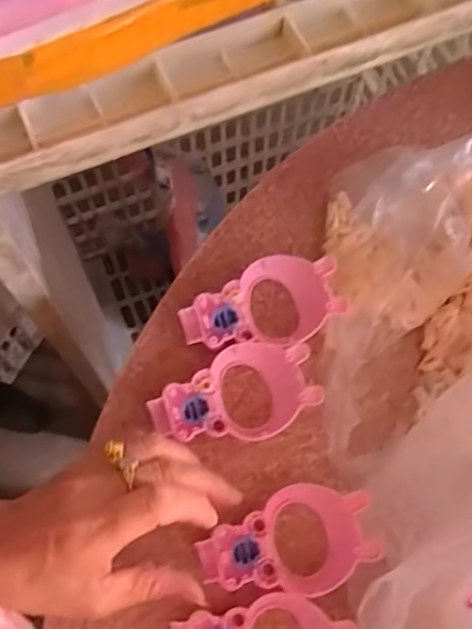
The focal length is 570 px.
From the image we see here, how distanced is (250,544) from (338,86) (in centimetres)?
42.2

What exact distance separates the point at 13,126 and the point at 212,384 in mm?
191

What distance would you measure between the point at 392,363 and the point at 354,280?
0.060 metres

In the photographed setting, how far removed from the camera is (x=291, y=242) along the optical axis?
0.412m

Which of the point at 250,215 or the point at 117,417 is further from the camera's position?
the point at 250,215

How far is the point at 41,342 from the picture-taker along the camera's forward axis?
115.8 centimetres

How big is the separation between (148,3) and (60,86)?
65 millimetres

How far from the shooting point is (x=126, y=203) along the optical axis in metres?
1.109

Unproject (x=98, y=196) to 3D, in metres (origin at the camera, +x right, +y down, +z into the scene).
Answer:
(-0.249, -0.209, 1.060)

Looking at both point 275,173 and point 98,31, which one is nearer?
point 98,31

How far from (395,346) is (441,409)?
0.227 ft

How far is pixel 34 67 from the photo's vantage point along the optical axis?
0.314 m

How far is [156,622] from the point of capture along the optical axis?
12.57 inches

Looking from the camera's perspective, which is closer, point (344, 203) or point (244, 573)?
point (244, 573)

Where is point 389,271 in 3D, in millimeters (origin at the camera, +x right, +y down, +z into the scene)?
(101, -27, 385)

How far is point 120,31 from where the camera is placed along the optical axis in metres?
0.325

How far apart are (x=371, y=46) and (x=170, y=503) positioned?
0.281 meters

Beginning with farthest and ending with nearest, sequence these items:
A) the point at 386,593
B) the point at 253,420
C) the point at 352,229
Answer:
the point at 352,229 → the point at 253,420 → the point at 386,593

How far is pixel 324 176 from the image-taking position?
1.418 ft

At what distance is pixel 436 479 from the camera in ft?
1.031

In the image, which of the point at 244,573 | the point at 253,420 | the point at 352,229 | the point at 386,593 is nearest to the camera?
the point at 386,593

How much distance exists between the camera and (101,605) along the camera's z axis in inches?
10.90

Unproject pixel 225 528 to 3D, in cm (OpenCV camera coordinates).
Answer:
(-0.6, 12.6, 32.3)
